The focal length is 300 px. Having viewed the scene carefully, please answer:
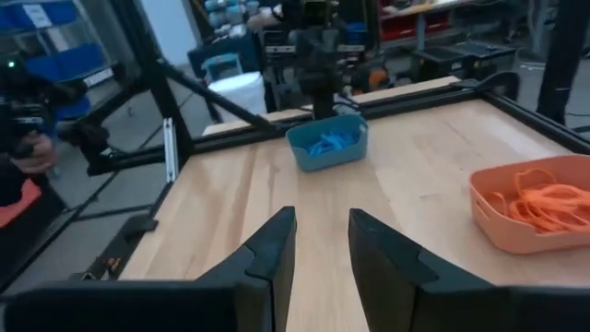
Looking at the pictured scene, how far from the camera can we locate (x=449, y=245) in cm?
36.9

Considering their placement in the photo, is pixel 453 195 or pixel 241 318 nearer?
pixel 241 318

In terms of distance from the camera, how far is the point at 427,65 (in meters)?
2.264

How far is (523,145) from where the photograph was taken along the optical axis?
0.509 metres

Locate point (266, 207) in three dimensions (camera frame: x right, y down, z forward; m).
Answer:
(-0.052, 0.069, 0.514)

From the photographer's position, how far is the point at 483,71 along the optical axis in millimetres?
2009

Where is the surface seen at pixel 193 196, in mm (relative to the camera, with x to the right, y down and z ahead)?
(-207, 58, 595)

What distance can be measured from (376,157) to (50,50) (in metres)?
5.088

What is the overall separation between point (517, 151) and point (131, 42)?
0.764m

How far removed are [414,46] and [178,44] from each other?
312.9 centimetres

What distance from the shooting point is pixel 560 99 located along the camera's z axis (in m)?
1.682

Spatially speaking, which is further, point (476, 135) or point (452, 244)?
point (476, 135)

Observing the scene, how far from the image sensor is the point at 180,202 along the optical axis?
588 millimetres

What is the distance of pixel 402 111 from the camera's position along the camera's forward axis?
71.5 centimetres

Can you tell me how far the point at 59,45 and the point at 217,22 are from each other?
2760mm

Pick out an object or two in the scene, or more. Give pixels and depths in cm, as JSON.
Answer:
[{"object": "blue basket", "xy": [322, 159], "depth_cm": 56.1}, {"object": "white sign", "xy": [38, 14], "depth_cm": 371.5}]

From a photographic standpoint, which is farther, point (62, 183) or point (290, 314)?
point (62, 183)

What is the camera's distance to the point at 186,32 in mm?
3985
